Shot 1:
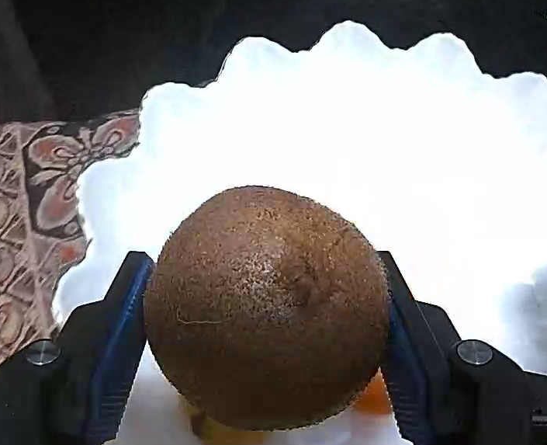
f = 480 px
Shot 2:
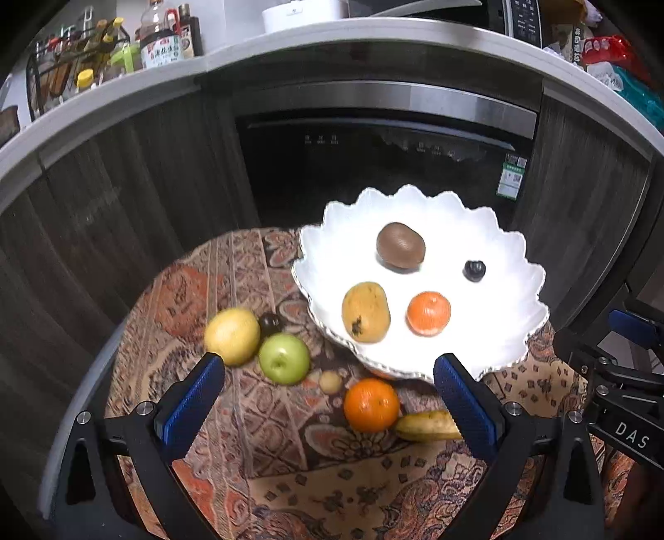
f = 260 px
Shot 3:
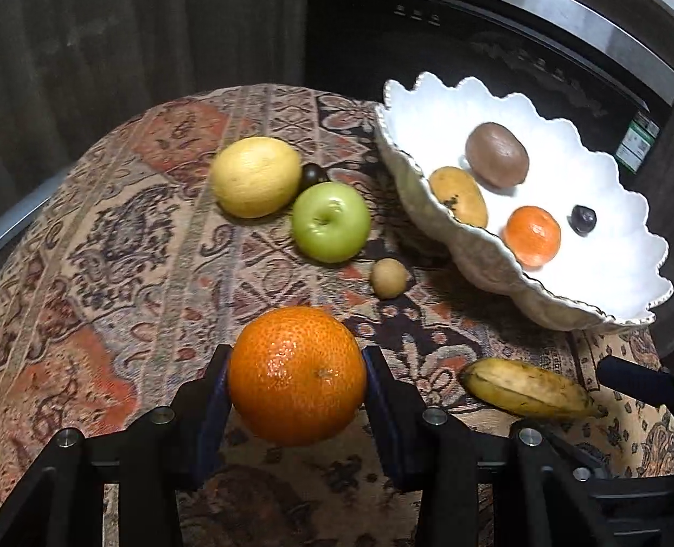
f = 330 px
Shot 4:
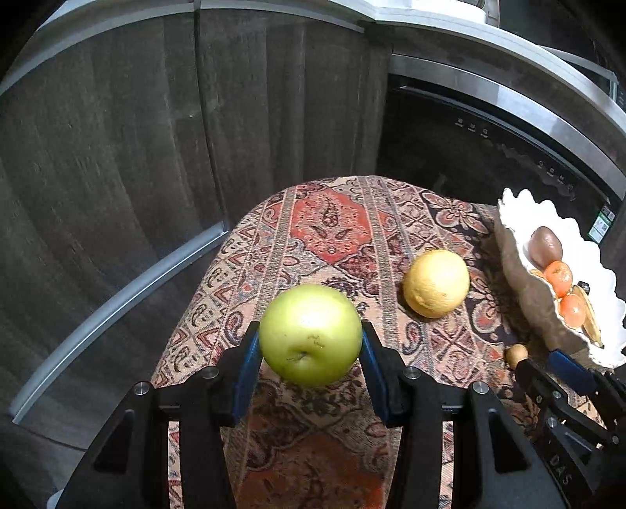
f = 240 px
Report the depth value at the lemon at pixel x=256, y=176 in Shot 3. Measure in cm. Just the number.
19.1
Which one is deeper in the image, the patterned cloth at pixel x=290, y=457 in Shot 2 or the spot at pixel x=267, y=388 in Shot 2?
spot at pixel x=267, y=388 in Shot 2
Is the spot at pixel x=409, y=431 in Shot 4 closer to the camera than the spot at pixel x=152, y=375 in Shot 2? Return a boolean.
true
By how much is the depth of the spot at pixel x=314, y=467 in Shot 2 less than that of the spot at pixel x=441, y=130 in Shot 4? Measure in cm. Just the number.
21.1
